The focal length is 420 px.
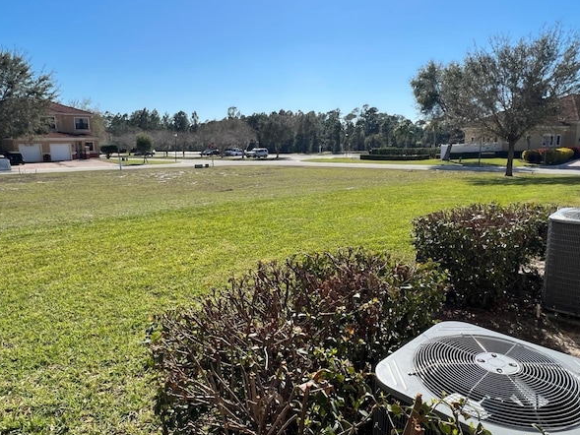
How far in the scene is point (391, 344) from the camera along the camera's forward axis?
220cm

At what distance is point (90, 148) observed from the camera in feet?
160

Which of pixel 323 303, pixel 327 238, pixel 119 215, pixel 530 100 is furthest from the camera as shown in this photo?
pixel 530 100

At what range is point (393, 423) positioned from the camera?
4.25 ft

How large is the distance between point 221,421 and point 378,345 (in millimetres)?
978

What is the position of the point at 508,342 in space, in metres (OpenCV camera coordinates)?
(0.89, 0.51, 1.71)

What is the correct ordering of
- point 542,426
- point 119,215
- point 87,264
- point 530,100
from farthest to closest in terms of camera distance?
1. point 530,100
2. point 119,215
3. point 87,264
4. point 542,426

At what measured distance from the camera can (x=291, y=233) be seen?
7.53 m

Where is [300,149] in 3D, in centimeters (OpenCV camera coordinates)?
(190, -1203, 7302)

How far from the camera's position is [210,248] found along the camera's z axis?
660 cm

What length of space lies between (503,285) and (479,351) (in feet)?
8.21

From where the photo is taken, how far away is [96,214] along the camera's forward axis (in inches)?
400

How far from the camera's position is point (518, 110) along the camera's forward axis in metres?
20.4

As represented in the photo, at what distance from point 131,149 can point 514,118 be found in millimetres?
55148

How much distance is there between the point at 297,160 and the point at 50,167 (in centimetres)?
2496

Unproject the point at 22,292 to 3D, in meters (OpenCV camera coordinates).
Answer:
(-3.02, 0.85, 4.66)

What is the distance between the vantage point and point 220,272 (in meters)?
5.35

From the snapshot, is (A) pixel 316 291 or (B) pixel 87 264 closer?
(A) pixel 316 291

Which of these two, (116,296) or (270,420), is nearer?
(270,420)

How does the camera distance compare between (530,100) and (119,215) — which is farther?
(530,100)

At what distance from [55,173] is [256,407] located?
103 ft

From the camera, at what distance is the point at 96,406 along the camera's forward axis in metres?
2.64

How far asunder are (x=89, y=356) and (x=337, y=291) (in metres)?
2.13
